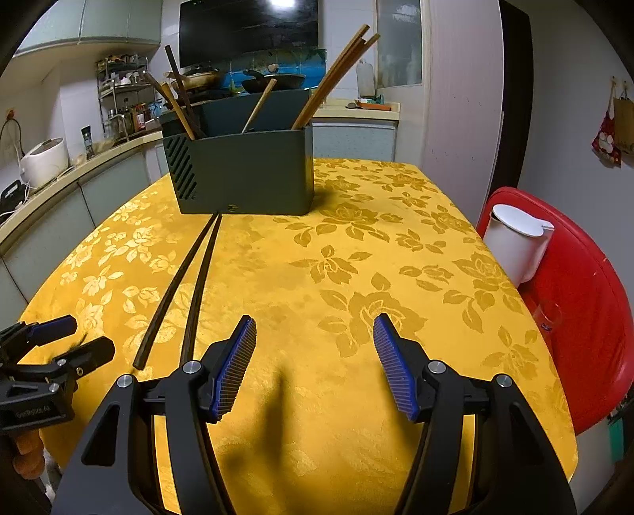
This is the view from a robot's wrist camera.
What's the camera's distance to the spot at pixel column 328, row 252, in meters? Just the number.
0.252
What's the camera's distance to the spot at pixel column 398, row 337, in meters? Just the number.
0.096
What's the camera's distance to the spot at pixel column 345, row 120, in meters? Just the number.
0.861
